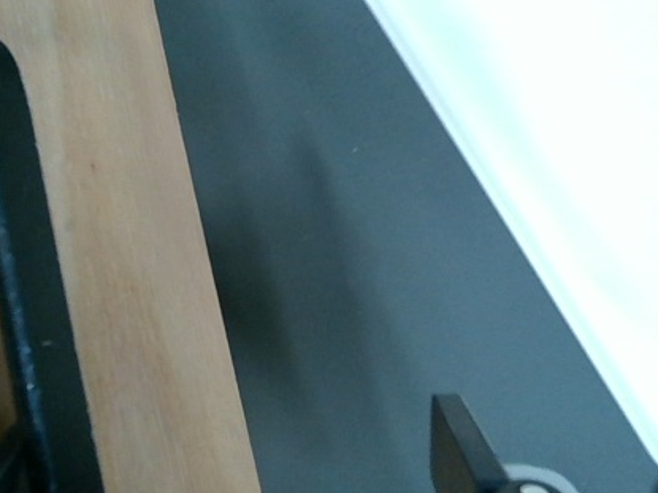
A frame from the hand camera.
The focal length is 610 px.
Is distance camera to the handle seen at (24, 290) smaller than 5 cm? No.
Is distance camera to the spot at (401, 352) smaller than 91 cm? Yes.
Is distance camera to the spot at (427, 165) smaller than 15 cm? No.
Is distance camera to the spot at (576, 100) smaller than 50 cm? Yes.
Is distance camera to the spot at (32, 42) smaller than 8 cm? No.
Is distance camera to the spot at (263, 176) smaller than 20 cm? No.
